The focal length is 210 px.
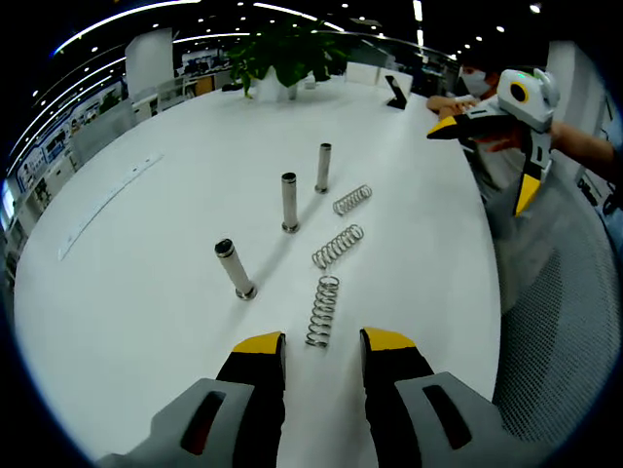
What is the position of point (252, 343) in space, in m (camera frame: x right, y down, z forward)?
(-0.033, 0.053, 0.090)

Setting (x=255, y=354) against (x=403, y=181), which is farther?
(x=403, y=181)

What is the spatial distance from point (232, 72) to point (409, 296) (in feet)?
2.619

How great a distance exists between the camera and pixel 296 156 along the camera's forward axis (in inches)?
11.66

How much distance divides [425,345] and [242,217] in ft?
0.684

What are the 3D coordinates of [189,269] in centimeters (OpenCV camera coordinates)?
(-11.9, 2.9, 16.0)

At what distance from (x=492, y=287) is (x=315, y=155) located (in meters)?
0.300

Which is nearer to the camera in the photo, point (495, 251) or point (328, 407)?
point (328, 407)

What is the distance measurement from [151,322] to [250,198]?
170 millimetres

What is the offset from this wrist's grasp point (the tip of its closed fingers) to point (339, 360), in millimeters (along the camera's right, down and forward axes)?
(10, 27, 10)

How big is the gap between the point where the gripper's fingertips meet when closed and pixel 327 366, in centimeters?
3.0

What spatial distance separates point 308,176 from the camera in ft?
0.854

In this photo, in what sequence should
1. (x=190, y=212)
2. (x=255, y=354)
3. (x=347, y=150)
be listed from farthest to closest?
(x=347, y=150) → (x=190, y=212) → (x=255, y=354)

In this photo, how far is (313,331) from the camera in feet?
0.451

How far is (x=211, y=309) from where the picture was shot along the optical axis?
0.461 ft

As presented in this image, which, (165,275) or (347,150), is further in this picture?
(347,150)

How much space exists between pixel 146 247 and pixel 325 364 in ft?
0.706

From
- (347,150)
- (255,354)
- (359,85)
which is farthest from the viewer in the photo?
(359,85)

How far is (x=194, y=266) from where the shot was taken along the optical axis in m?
0.163

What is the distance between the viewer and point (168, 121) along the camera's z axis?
0.477m

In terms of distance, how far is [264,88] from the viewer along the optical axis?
0.509 metres

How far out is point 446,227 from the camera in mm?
218

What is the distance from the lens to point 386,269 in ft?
0.578

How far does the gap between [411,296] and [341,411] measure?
0.108 meters

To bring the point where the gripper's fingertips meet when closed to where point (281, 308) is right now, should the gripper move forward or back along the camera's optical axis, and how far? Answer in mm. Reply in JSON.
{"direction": "forward", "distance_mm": 32}

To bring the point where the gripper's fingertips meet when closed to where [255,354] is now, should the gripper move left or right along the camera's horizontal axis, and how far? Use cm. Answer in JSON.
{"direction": "left", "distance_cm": 3.3}

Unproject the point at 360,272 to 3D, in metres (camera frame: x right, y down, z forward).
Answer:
(0.035, 0.030, 0.173)
